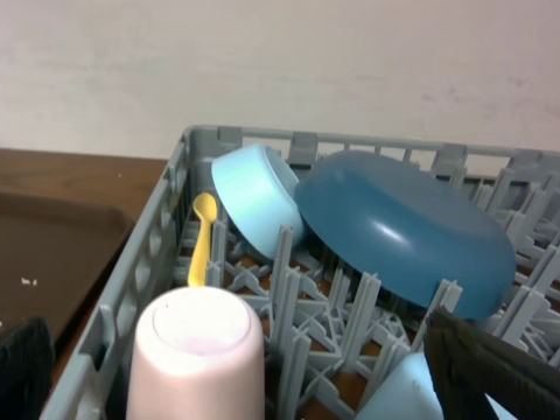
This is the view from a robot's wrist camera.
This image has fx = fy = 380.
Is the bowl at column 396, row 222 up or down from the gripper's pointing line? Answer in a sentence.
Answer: The gripper should go down.
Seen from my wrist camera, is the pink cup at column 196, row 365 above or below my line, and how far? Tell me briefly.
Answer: 4.8 cm down in the wrist view.
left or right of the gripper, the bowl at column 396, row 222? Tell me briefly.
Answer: Right for the bowl at column 396, row 222.
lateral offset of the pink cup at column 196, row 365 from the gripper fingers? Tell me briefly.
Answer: 1.4 cm left.
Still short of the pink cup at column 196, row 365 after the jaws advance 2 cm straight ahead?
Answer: yes
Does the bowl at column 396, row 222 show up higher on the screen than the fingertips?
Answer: Yes.
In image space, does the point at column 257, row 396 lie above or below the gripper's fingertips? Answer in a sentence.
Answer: In the frame, the point at column 257, row 396 is below the gripper's fingertips.
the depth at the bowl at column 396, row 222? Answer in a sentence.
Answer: It's about 28.0 cm away.
